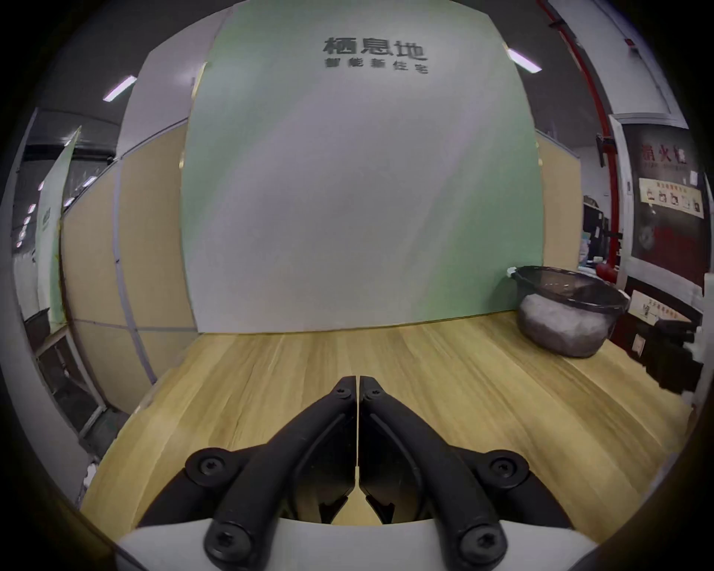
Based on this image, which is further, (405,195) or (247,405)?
(405,195)

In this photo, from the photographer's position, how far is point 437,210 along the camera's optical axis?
49.3cm

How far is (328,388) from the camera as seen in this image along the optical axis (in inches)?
13.80

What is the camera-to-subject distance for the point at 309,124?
41.6cm

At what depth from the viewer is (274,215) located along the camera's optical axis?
467 mm

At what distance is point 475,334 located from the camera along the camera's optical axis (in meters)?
0.49

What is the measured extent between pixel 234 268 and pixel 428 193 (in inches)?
20.88

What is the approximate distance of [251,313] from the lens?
20.49 inches

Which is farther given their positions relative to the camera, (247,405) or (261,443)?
(247,405)

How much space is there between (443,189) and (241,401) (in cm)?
64.9

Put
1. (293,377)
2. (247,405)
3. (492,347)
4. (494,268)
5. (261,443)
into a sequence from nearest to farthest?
(261,443)
(247,405)
(293,377)
(492,347)
(494,268)

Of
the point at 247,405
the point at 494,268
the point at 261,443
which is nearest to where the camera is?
the point at 261,443

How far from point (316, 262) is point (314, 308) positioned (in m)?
0.12

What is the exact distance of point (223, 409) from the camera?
0.28 meters

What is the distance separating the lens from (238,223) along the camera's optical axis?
18.15 inches

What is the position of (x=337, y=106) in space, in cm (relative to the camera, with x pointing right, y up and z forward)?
(-4.9, 45.6, 40.7)

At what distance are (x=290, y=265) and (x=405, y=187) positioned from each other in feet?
1.12

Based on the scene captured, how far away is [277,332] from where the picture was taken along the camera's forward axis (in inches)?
21.23

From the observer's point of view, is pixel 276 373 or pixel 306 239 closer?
pixel 276 373

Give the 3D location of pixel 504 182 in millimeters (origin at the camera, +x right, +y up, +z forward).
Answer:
(434, 308, 478)

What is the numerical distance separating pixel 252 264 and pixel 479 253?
0.61 meters

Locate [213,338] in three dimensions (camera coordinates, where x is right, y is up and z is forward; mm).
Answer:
(-410, -149, 502)

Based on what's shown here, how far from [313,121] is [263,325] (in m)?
0.55
